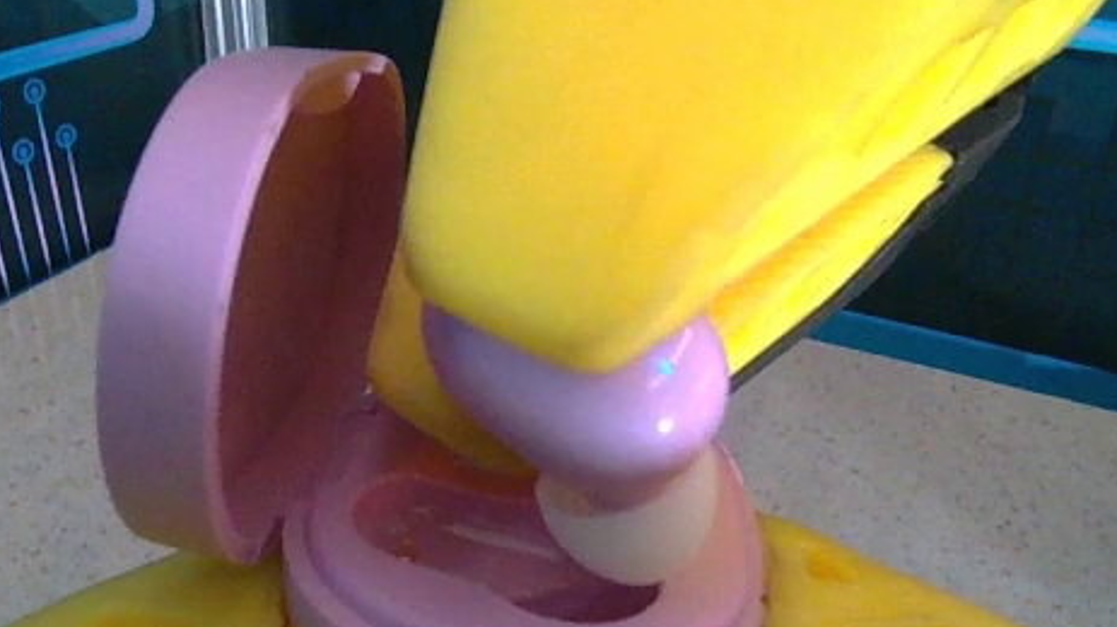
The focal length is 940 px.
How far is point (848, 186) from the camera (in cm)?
6.1
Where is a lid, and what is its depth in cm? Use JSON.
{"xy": [218, 449], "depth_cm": 5.9}
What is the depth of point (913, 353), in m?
0.647
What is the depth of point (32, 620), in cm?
6.5
